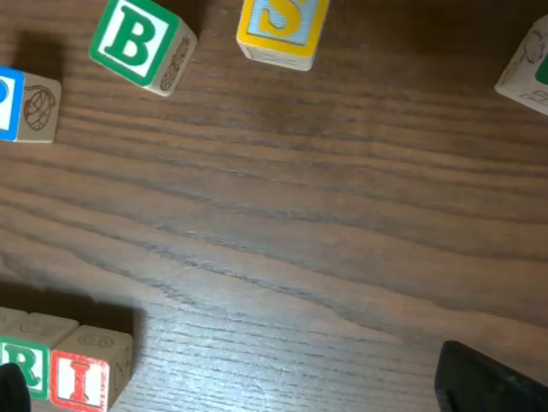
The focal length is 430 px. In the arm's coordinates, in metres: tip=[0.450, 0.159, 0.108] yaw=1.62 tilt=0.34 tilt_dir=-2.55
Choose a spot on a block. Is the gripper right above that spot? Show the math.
Block: pixel (8, 109)
Going straight down, the gripper lands at: (262, 273)
Gap right in the image ~ -0.107 m
Gap up in the image ~ 0.074 m
Image right, in the arm's axes = (cos(yaw), sin(yaw)) = (cos(1.62), sin(1.62)) = (-0.049, 0.999)
Image up, in the arm's axes = (-sin(yaw), cos(yaw)) = (-0.999, -0.049)
Move = gap right * image right + gap up * image up = -0.107 * (-0.049, 0.999) + 0.074 * (-0.999, -0.049) = (-0.069, -0.111) m
Target = tip + move = (0.450, 0.159) + (-0.069, -0.111) = (0.381, 0.048) m
Length of the move = sqrt((-0.069)**2 + (-0.111)**2) = 0.131 m
Lined up (within 0.02 m)? 0.131 >= 0.02, so no
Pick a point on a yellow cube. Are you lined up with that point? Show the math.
Yellow cube: pixel (279, 30)
Going straight down, the gripper lands at: (262, 273)
Gap right in the image ~ 0.008 m
Gap up in the image ~ 0.100 m
Image right, in the arm's axes = (cos(yaw), sin(yaw)) = (cos(1.62), sin(1.62)) = (-0.049, 0.999)
Image up, in the arm's axes = (-sin(yaw), cos(yaw)) = (-0.999, -0.049)
Move = gap right * image right + gap up * image up = 0.008 * (-0.049, 0.999) + 0.100 * (-0.999, -0.049) = (-0.100, 0.003) m
Target = tip + move = (0.450, 0.159) + (-0.100, 0.003) = (0.350, 0.162) m
Length of the move = sqrt((-0.100)**2 + 0.003**2) = 0.100 m
Lined up (within 0.02 m)? 0.100 >= 0.02, so no
